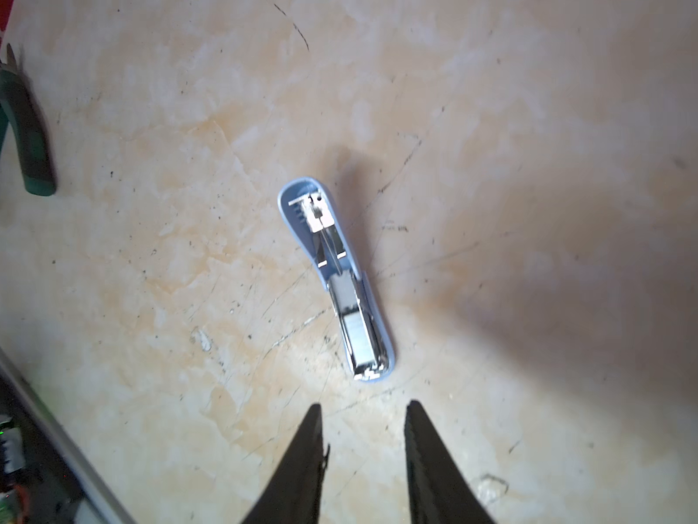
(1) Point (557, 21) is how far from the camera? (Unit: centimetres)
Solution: 14.1 centimetres
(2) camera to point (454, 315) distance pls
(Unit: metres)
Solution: 0.157 metres
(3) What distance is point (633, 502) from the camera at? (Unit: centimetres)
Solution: 12.7 centimetres
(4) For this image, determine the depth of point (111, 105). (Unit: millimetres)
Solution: 275 millimetres
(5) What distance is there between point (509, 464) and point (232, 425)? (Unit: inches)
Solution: 6.9 inches
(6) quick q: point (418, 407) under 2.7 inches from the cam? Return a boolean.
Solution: false
